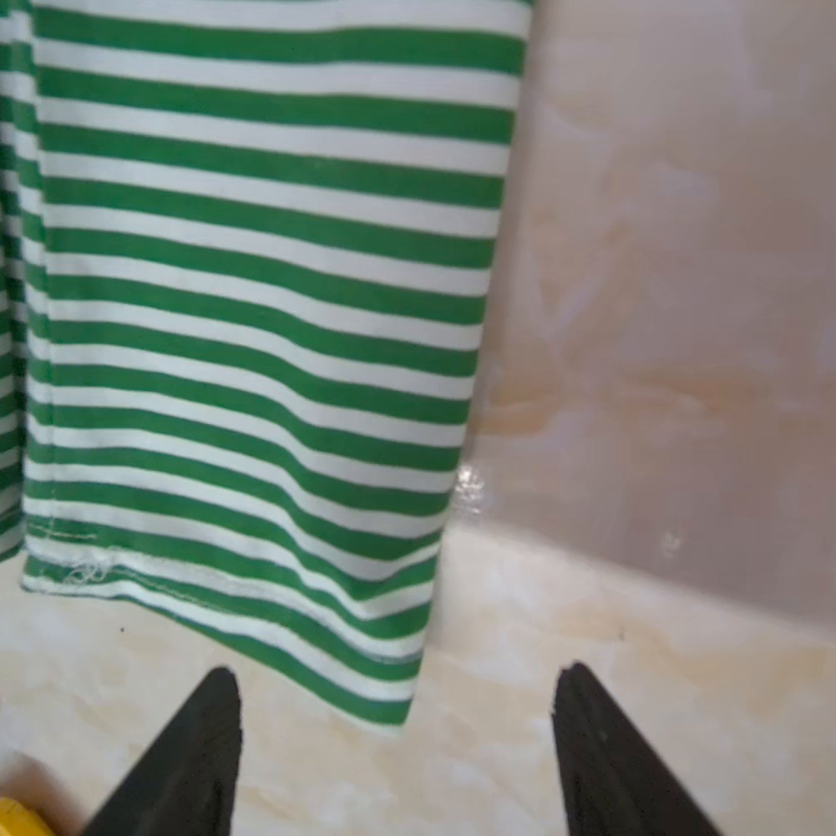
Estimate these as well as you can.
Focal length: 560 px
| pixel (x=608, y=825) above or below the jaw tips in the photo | below |
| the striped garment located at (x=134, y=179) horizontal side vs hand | left |
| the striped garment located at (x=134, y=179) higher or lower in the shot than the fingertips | higher |
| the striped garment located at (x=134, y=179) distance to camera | 11.0 cm |
